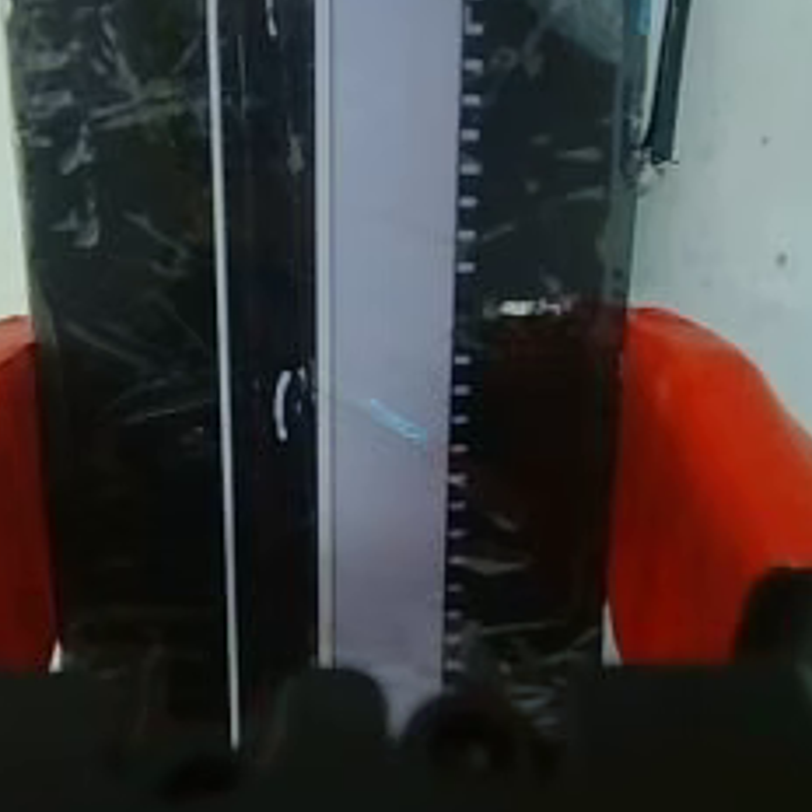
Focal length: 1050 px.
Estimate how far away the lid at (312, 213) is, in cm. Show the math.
True span: about 5.7 cm
Endpoints: (27, 210), (628, 217)
Span in the image = sqrt((628 - 27)^2 + (217 - 210)^2) = 601 px
Distance = focal length * true span / span in the image = 1050 * 5.7 / 601 = 10.0 cm
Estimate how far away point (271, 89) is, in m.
0.095
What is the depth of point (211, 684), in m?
0.113
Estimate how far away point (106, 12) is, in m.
0.094
